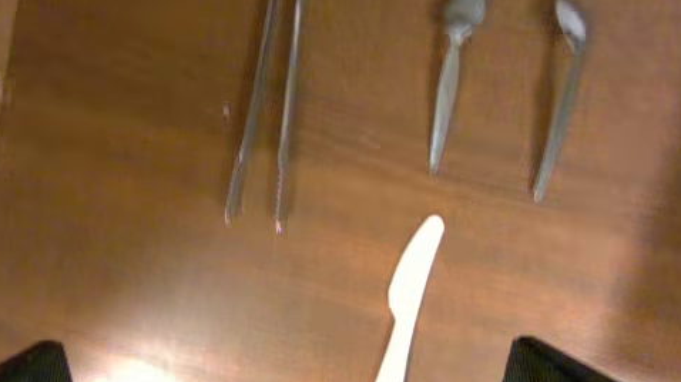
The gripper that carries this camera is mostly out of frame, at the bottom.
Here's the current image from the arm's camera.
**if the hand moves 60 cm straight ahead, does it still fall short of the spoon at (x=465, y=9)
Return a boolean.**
false

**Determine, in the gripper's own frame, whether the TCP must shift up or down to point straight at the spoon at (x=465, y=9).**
It's up in the gripper's frame.

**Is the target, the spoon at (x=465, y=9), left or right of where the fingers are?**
My answer: right.

